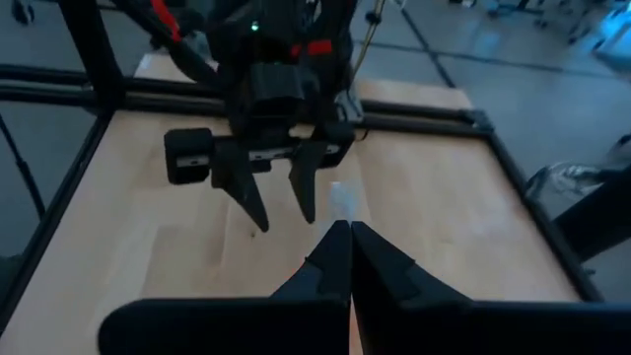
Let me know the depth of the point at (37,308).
33.5 cm
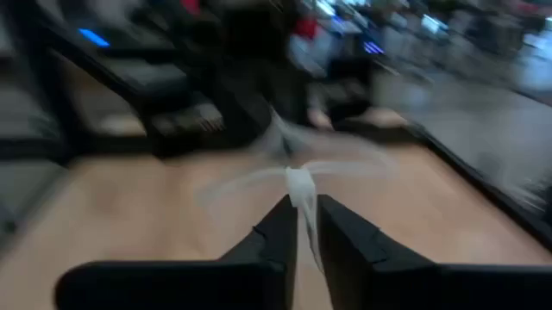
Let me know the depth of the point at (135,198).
44.9 cm
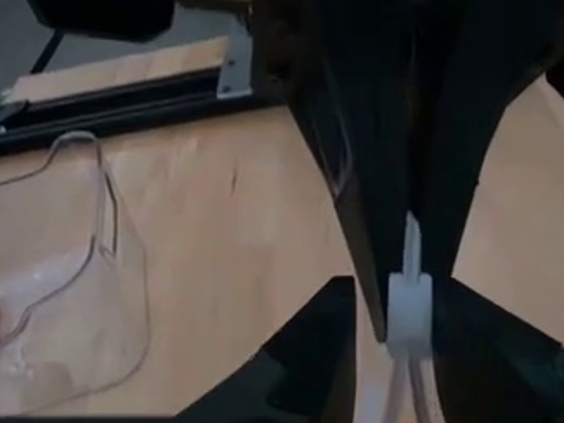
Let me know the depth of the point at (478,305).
8.6 cm
